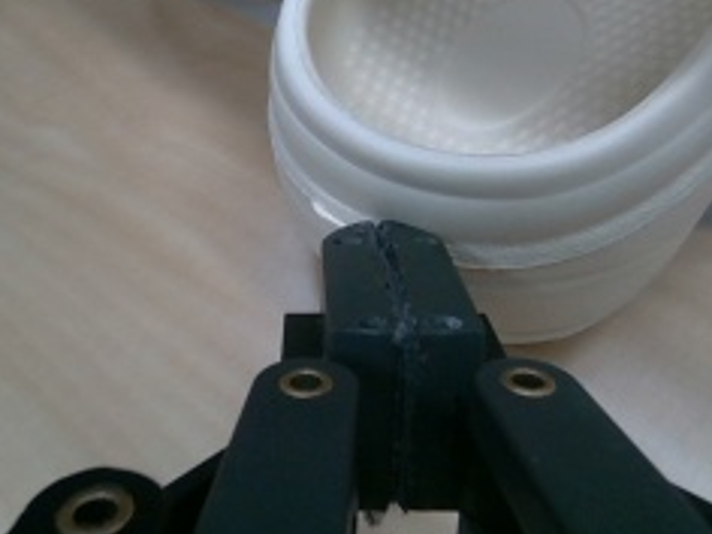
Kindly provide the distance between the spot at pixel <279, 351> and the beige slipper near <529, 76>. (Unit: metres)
Best guess: 0.080 m.
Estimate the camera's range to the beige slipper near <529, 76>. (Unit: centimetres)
Close to 12.9 cm.
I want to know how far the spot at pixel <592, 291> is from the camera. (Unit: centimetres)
It's 11.2 cm away.
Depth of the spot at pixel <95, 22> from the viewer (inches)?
It's 8.4 in away.
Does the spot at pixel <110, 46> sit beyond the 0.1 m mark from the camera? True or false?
true
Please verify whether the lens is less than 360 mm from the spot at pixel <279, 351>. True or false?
true
